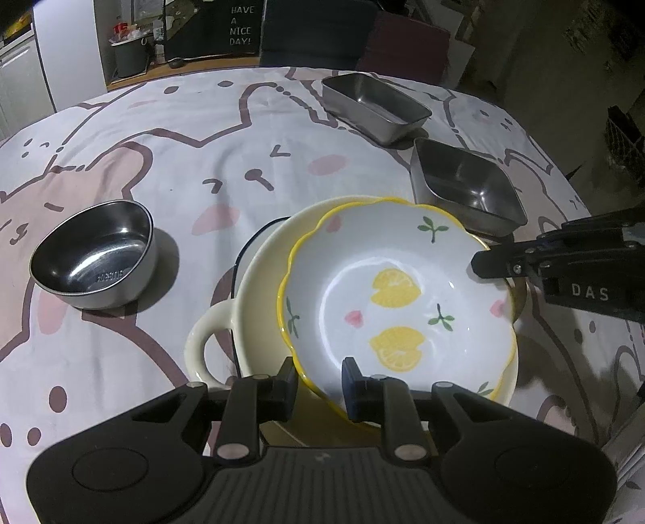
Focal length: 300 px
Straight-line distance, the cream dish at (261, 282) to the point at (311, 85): 40.5 cm.
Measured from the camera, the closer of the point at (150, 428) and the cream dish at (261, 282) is the point at (150, 428).
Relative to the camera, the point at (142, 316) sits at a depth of 20.0 cm.
